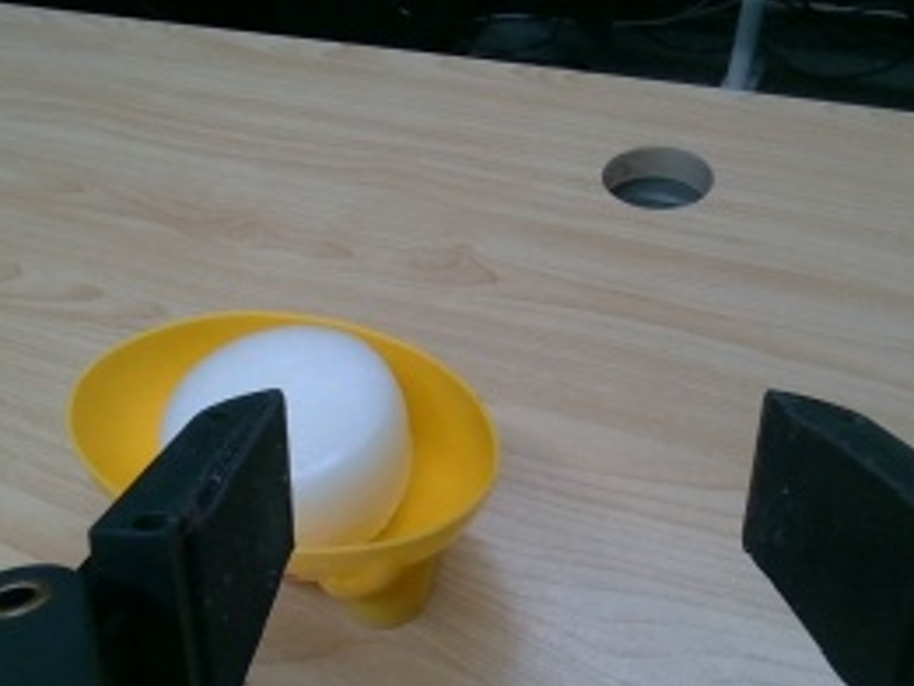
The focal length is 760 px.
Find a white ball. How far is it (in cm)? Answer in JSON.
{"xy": [316, 362], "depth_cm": 20.4}
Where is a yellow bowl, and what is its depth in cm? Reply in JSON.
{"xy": [372, 575], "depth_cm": 18.8}
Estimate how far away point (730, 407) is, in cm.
26.3
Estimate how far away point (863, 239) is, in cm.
31.1
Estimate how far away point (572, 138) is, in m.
0.378
